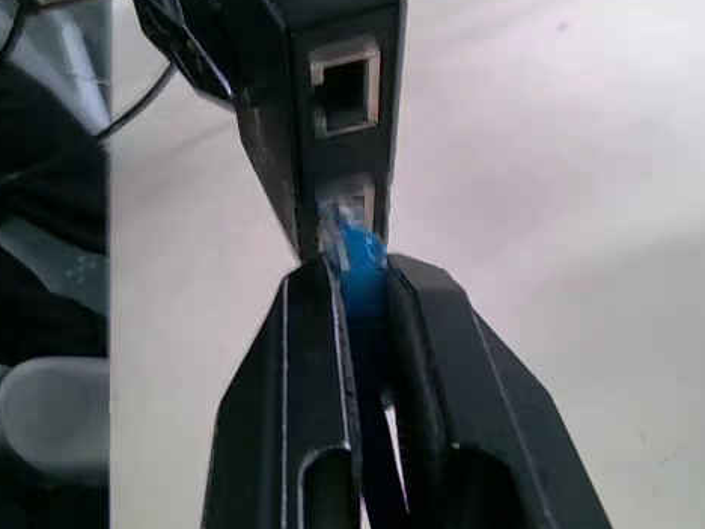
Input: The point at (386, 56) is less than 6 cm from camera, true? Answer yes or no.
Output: no
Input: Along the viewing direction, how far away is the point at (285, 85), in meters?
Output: Depth: 0.087 m.
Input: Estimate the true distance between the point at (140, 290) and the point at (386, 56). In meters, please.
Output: About 0.210 m.
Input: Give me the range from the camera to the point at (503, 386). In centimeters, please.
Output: 6.6 cm from the camera.
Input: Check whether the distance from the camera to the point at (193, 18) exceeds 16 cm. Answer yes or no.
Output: no
